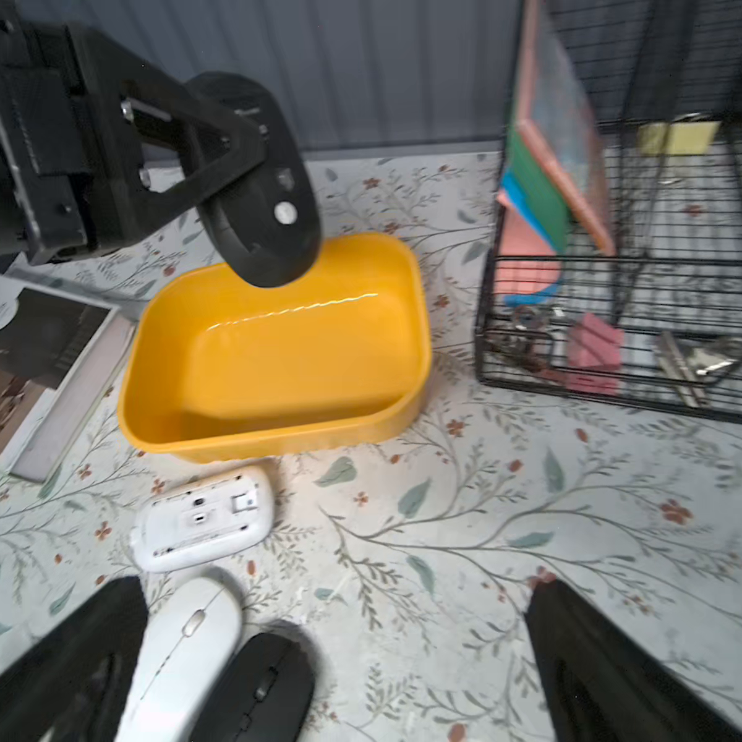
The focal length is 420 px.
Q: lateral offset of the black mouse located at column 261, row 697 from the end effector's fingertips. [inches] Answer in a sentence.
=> The TCP must translate sideways to align with the black mouse located at column 261, row 697, by 1.9 inches left.
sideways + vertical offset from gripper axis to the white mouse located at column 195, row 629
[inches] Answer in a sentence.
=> To center the white mouse located at column 195, row 629 on the tool axis, the gripper moves 3.8 inches left and 7.2 inches down.
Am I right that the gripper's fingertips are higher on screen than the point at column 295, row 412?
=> No.
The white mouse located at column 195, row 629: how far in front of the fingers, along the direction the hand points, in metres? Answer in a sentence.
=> Along where the gripper points, the separation between its tips and the white mouse located at column 195, row 629 is 0.109 metres.
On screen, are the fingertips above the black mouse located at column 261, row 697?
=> Yes.
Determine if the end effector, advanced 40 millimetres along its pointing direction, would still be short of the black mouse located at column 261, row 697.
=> Yes
